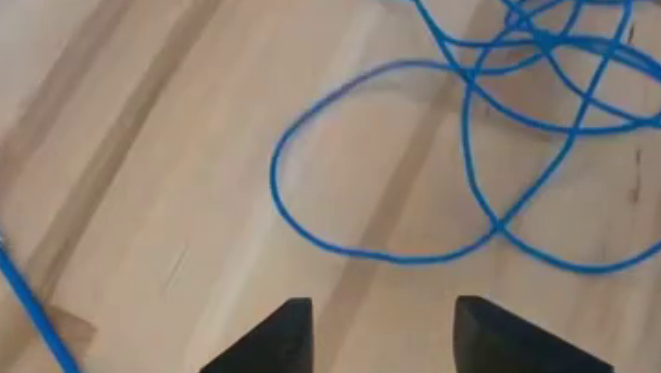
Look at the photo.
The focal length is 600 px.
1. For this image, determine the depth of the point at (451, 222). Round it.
about 23cm
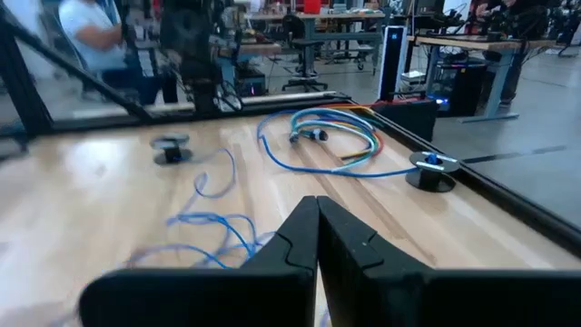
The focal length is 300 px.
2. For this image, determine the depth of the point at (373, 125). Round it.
about 65cm
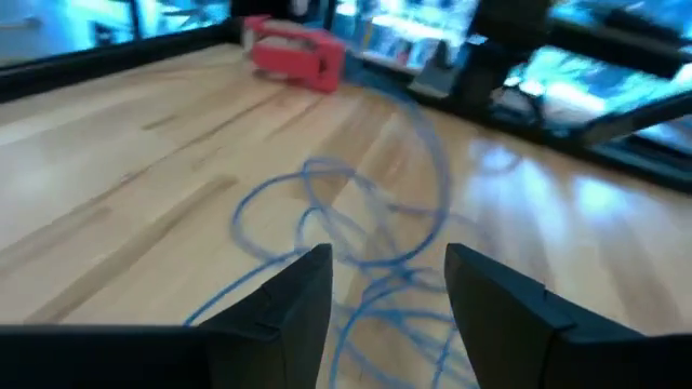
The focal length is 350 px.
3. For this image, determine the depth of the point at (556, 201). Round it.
about 35cm
